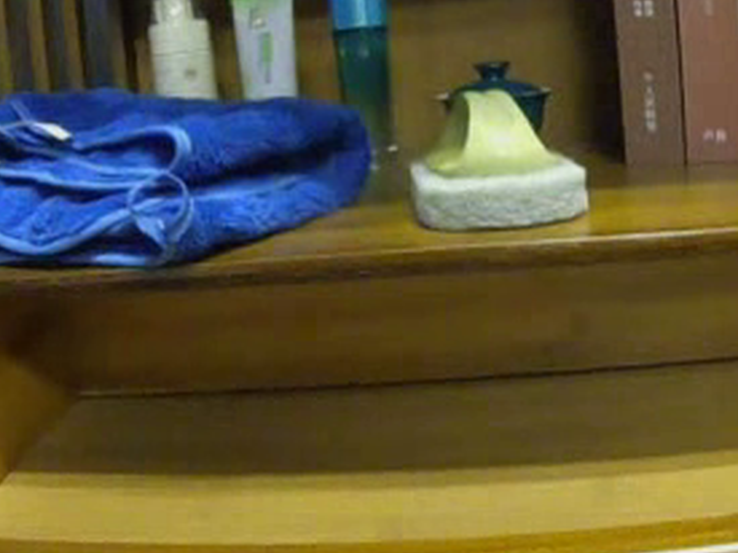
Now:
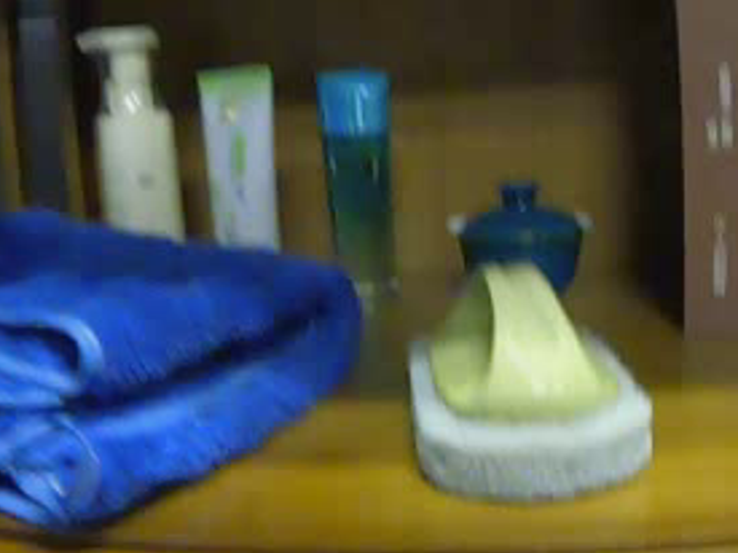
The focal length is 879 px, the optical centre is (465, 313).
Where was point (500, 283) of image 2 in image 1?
[477, 100]
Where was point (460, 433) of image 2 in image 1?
[447, 185]
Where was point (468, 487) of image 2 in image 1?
[454, 223]
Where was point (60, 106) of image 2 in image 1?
[111, 29]
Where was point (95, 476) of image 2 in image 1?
[189, 220]
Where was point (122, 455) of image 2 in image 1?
[207, 210]
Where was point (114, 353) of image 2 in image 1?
[199, 146]
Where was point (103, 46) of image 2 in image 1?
out of view
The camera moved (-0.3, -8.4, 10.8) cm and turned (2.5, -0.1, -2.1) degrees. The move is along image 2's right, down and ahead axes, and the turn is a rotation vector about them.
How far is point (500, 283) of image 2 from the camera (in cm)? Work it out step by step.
In image 1: (477, 100)
Lens distortion: too large to triangulate
Estimated depth ≈ 28.7 cm
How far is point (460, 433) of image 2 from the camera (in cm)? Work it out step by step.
In image 1: (447, 185)
Lens distortion: too large to triangulate
Estimated depth ≈ 25.2 cm
